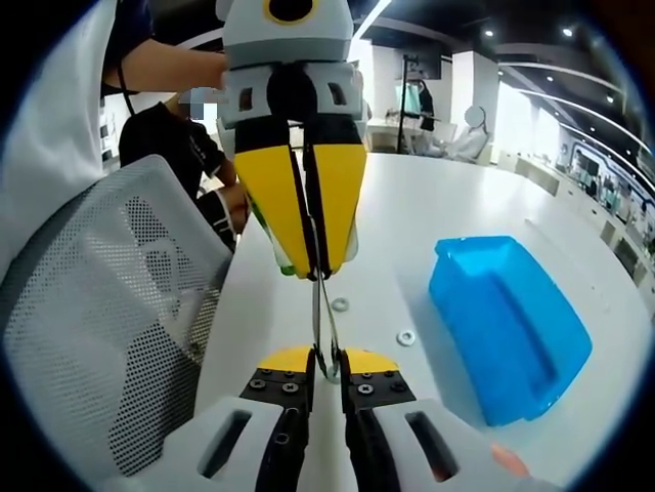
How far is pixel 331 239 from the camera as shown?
0.07 m

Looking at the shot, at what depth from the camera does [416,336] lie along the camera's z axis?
0.524ft

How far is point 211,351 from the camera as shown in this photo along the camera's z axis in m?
0.14

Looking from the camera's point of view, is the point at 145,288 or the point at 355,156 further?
the point at 145,288

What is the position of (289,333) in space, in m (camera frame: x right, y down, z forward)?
(-0.033, 0.067, 0.165)

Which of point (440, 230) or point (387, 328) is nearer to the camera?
point (387, 328)

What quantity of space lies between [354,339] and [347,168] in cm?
13.3

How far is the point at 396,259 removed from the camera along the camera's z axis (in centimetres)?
23.8

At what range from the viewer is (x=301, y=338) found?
0.16 m

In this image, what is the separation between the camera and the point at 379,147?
96.27 inches

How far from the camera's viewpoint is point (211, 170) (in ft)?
2.37

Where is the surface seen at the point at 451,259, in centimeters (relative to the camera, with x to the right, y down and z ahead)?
(9.8, 0.7, 15.4)

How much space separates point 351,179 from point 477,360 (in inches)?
6.05

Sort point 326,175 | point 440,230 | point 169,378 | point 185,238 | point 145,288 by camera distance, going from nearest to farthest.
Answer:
point 326,175 → point 169,378 → point 145,288 → point 185,238 → point 440,230

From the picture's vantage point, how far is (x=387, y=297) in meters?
0.20

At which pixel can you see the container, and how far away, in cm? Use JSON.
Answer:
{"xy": [508, 329], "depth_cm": 14.7}

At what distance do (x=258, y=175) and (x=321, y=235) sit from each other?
30 mm

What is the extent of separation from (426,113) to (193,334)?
7.381 ft

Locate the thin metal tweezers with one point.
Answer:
[318, 318]
